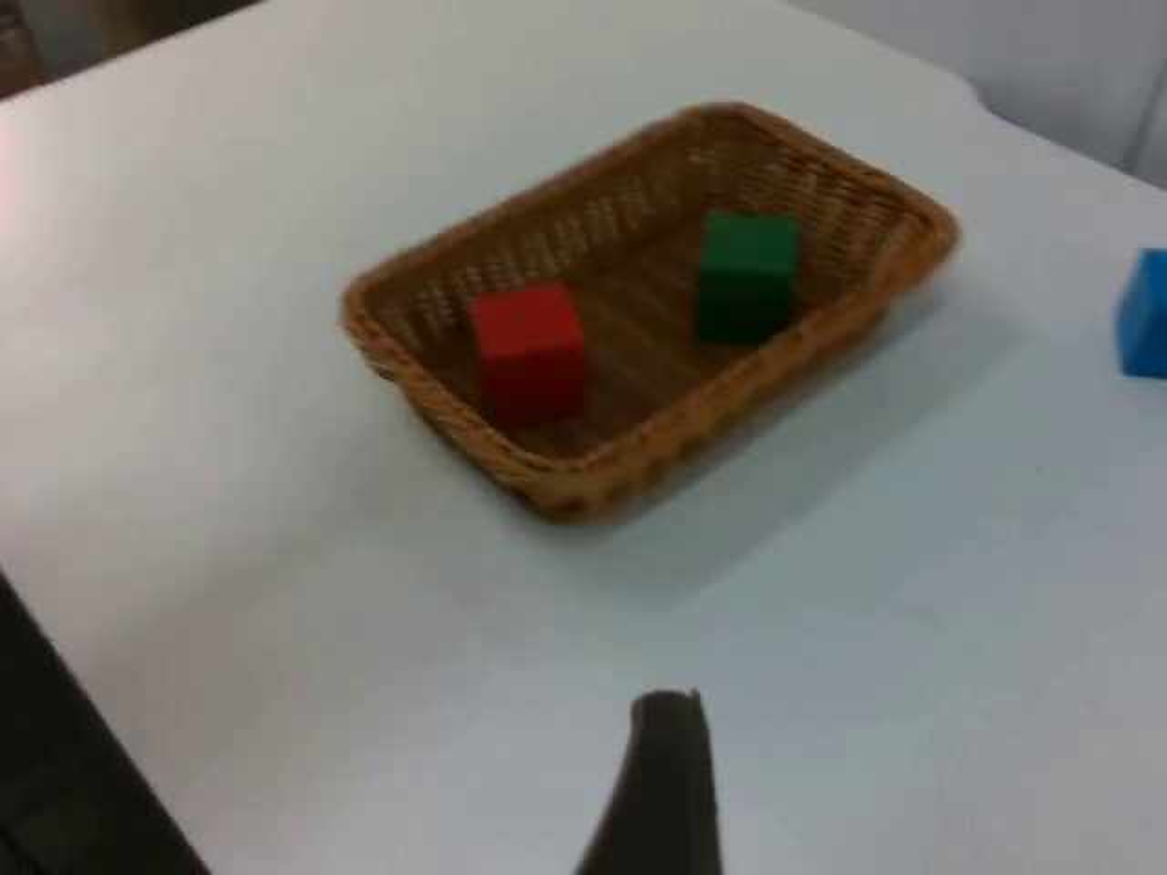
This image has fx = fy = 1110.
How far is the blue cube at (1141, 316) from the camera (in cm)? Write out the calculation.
True size ≈ 6.3 cm
Endpoints: (1141, 256), (1141, 376)
Size in pixels = 376 − 256 = 120 px
Distance from the camera = focal length × true size / size in pixels = 1110 × 6.3 / 120 = 58.3 cm
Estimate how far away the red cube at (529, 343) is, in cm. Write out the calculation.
True size ≈ 6.7 cm
Endpoints: (522, 291), (541, 422)
Size in pixels = √((541 − 522)² + (422 − 291)²) = 132 px
Distance from the camera = focal length × true size / size in pixels = 1110 × 6.7 / 132 = 56.3 cm
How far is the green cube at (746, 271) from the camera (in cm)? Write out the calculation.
True size ≈ 6.7 cm
Endpoints: (742, 344), (750, 216)
Size in pixels = √((750 − 742)² + (344 − 216)²) = 128 px
Distance from the camera = focal length × true size / size in pixels = 1110 × 6.7 / 128 = 58.1 cm
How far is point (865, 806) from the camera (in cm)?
43.8
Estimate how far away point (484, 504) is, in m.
0.549
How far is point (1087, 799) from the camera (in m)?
0.438
